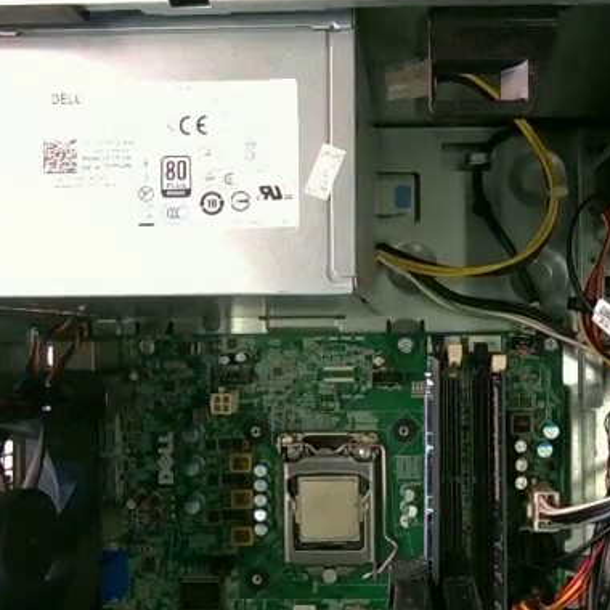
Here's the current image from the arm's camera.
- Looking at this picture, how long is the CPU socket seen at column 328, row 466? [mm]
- Roughly 65 mm.
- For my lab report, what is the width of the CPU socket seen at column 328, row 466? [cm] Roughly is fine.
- I'd put it at 4 cm.
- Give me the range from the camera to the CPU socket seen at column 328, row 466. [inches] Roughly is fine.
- It's 12 in away.
